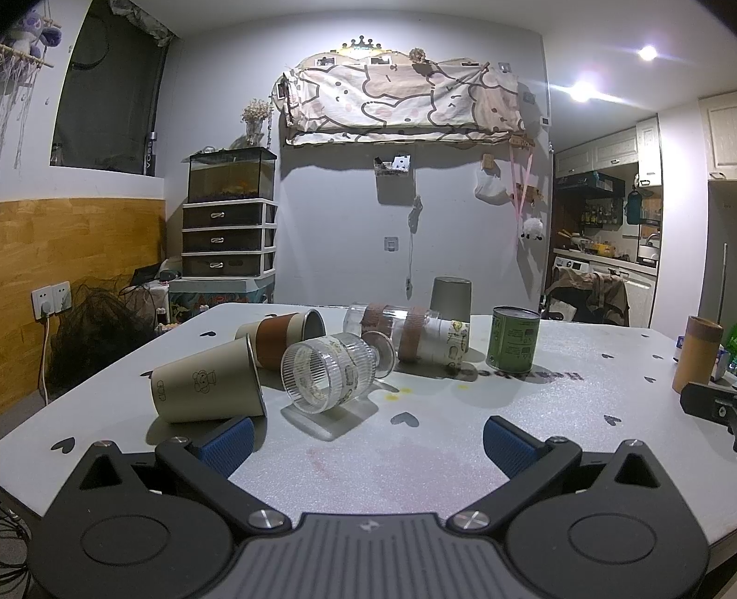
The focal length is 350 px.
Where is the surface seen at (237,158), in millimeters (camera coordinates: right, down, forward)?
(-481, -534, 1162)

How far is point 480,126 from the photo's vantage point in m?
1.226

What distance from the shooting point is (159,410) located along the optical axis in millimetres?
272

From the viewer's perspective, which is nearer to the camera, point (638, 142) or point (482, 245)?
point (482, 245)

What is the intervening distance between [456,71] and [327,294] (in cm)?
110.6

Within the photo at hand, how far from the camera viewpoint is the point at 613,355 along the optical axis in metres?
0.545

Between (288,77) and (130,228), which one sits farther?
(288,77)

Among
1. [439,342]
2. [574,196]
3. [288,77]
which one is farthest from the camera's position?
[574,196]

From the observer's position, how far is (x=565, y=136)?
2.528 m

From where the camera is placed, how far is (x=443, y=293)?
53.4cm

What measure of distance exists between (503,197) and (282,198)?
0.894 meters

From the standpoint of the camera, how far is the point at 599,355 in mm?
548

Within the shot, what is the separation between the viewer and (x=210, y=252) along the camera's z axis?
1.184 m

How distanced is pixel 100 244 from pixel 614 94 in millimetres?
2748

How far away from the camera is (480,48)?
1181mm

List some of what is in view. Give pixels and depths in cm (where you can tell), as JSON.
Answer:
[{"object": "ribbed clear stemmed glass", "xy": [330, 373]}, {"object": "white table", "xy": [532, 417], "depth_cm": 34.3}, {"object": "beige metal cup", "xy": [207, 386], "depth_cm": 28.2}, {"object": "grey cup", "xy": [451, 297], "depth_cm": 53.2}, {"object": "brown sleeve", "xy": [281, 334], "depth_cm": 40.5}, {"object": "green can", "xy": [514, 345], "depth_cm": 45.7}]

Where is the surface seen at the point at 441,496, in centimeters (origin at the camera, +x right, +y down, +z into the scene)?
(5.5, 14.6, 22.6)

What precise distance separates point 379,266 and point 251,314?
2.496 ft
